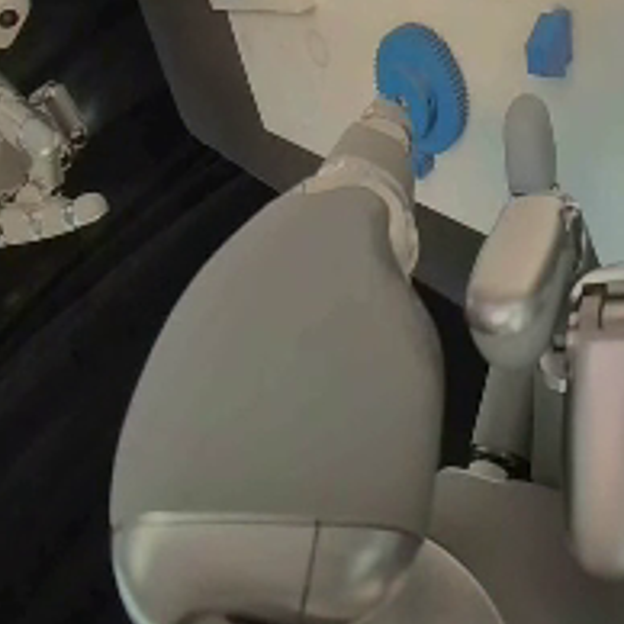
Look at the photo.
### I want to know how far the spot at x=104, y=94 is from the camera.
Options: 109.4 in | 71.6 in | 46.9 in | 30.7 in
46.9 in

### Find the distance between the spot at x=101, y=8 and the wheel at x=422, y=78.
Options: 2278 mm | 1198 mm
1198 mm

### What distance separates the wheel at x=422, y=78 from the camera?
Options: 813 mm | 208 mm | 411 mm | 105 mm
208 mm

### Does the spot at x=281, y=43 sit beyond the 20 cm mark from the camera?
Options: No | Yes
Yes

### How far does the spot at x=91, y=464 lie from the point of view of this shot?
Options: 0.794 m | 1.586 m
0.794 m

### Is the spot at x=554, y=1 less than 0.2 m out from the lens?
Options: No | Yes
Yes

